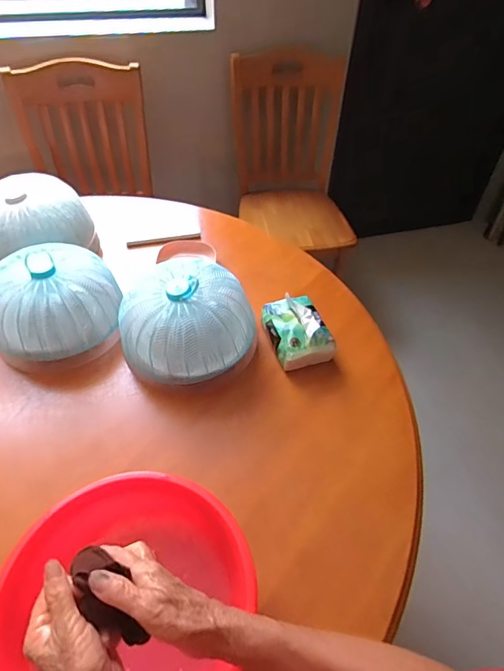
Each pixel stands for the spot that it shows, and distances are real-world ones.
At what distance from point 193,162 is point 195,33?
1.550 feet

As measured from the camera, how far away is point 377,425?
28.36 inches

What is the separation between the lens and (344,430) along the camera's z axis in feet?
2.36

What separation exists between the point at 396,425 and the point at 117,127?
1.34m

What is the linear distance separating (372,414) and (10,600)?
55.0 centimetres

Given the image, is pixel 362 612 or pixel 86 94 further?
pixel 86 94

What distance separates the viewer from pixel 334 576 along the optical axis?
59.7cm

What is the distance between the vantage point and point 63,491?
2.101 feet

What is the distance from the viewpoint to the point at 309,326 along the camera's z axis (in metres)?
0.78

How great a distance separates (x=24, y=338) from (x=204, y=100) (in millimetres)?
1325

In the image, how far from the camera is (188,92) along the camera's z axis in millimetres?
1698

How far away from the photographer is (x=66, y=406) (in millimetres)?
736

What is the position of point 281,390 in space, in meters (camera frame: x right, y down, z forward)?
(0.051, 0.097, 0.766)

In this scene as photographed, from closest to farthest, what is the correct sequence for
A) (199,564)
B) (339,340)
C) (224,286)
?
(199,564) < (224,286) < (339,340)

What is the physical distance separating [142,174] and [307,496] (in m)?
1.33

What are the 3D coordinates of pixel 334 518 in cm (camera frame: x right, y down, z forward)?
(12.2, 27.2, 64.7)

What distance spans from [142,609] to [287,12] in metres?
1.68

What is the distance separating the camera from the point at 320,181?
1772mm

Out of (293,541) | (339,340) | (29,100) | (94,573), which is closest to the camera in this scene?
(94,573)

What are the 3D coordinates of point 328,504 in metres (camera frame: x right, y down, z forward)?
(0.117, 0.255, 0.661)

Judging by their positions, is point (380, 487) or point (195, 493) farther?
point (380, 487)

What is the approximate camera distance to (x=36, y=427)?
27.92 inches

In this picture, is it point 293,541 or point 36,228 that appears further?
point 36,228
